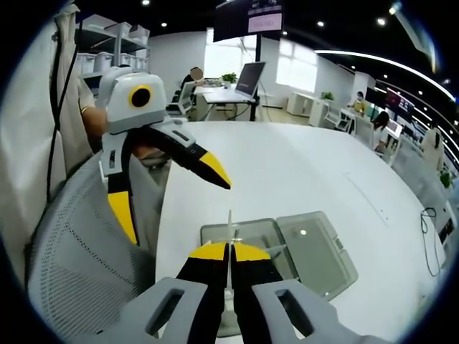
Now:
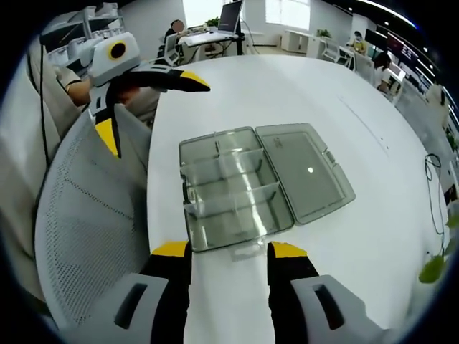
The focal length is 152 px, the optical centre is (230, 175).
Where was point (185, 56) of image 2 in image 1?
[198, 107]
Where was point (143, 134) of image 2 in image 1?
[153, 194]
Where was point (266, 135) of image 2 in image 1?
[284, 225]
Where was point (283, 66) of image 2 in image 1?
[294, 138]
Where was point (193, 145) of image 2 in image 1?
[215, 230]
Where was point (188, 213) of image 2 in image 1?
hidden
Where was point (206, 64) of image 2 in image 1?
[220, 127]
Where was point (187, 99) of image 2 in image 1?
hidden
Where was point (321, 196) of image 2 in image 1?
[329, 281]
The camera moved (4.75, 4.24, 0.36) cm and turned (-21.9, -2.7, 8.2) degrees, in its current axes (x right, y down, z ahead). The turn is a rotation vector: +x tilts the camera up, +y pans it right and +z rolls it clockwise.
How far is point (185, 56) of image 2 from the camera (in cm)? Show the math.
Match in image 1: (198, 107)
Lens distortion: too large to triangulate
Depth ≈ 205.9 cm
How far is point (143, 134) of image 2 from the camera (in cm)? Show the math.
Match in image 1: (153, 194)
Lens distortion: too large to triangulate
Depth ≈ 29.8 cm
